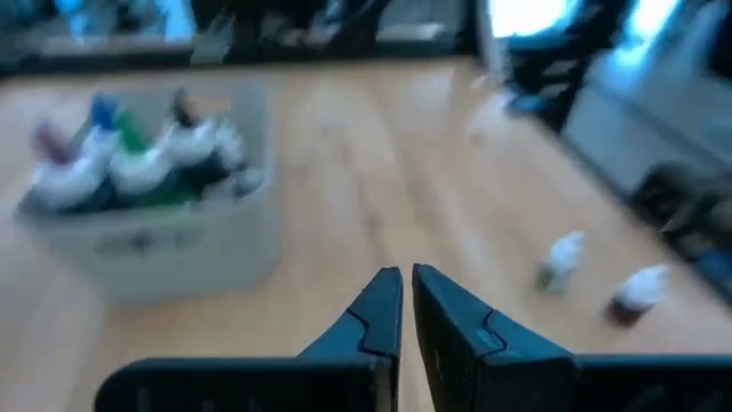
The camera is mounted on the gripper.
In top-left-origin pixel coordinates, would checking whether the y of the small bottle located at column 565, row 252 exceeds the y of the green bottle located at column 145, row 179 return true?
yes
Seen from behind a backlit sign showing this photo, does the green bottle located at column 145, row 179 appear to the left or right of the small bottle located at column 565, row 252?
right
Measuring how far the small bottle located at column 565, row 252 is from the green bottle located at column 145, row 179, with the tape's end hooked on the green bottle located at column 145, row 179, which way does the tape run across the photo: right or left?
right
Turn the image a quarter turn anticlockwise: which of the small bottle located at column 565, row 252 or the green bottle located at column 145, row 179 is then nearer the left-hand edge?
the green bottle
